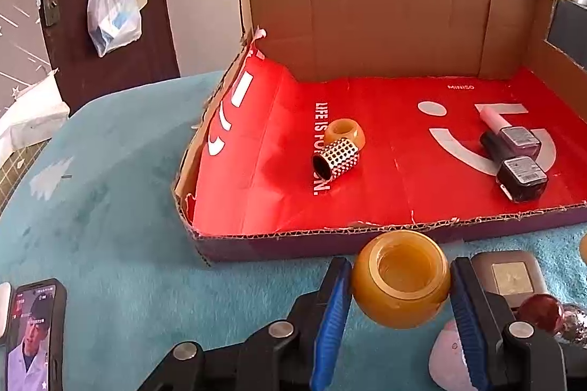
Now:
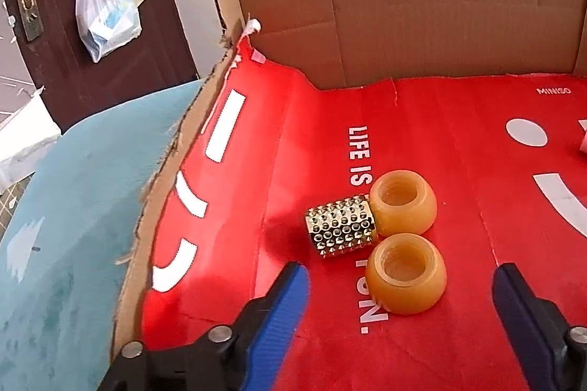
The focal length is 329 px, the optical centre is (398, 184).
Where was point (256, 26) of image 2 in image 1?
[263, 33]
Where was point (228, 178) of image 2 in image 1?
[242, 117]
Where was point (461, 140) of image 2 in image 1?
[386, 110]
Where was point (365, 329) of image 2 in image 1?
[315, 193]
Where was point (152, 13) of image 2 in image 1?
[149, 20]
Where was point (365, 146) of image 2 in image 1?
[325, 112]
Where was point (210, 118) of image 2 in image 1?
[234, 83]
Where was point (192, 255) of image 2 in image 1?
[221, 146]
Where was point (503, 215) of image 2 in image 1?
[405, 146]
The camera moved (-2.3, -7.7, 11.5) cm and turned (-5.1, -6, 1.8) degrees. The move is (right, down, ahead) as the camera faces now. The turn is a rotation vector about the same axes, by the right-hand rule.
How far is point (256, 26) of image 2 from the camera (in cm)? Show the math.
Match in image 1: (263, 33)
Lens distortion: too large to triangulate
Estimated depth: about 18.4 cm
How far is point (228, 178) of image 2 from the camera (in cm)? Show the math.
Match in image 1: (242, 117)
Lens distortion: too large to triangulate
Estimated depth: about 15.7 cm
